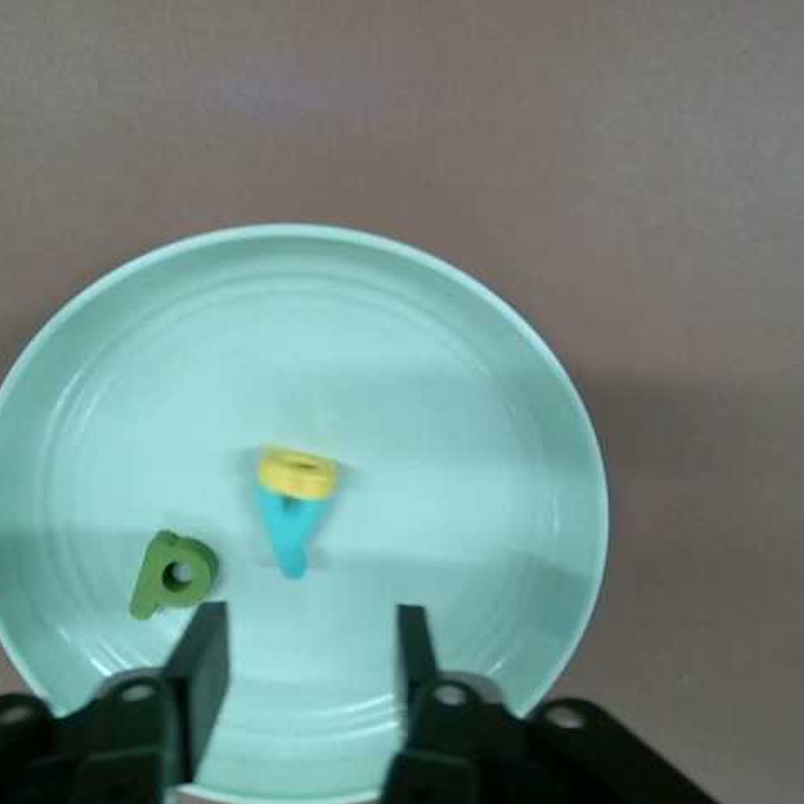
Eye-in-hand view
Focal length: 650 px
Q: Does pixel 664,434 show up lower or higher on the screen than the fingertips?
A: Higher.
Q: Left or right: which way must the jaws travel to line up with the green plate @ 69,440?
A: Left.
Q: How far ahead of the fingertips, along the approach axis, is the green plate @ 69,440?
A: 49 mm.
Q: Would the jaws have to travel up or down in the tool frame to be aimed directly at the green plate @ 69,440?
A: Up.
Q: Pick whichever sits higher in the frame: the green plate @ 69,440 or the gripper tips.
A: The green plate @ 69,440.
